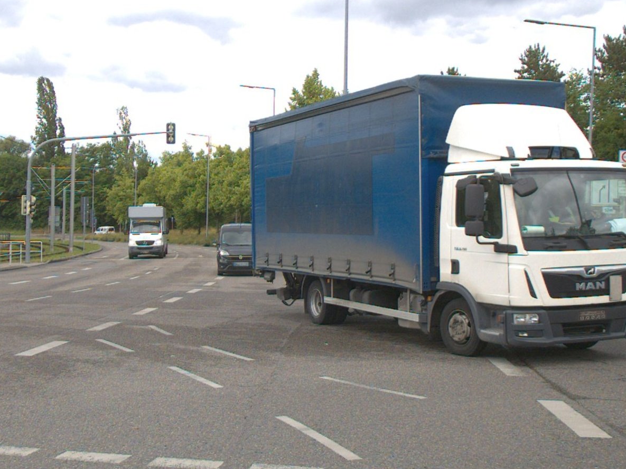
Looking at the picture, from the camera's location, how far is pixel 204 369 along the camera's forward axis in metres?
9.94

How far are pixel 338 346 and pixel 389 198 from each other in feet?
7.20

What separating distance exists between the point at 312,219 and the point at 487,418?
25.6ft

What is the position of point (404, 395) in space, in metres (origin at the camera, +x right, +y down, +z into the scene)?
(0.89, 1.51, 8.45)

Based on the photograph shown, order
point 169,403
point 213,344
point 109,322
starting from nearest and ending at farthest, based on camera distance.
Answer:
point 169,403, point 213,344, point 109,322

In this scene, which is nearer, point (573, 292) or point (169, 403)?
point (169, 403)

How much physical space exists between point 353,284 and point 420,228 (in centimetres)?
332

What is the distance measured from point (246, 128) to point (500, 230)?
7.95m

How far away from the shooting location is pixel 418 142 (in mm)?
12345

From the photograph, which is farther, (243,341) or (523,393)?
(243,341)

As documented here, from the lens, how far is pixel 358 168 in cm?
1333

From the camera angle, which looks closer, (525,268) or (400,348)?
(525,268)

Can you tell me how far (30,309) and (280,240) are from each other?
5.96 meters

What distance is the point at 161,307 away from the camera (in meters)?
18.9

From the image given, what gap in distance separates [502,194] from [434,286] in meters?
1.81

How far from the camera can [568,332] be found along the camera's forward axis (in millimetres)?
11055

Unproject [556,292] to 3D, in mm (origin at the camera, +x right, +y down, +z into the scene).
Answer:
(3121, 713, 11266)

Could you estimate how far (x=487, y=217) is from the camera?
35.6ft

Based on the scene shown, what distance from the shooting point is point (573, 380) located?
31.6 feet

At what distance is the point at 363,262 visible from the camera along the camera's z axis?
44.0ft

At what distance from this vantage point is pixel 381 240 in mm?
12768

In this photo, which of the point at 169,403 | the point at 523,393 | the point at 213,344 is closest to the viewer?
the point at 169,403

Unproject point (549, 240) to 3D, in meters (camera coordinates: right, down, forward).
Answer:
(2.99, 0.08, 11.05)
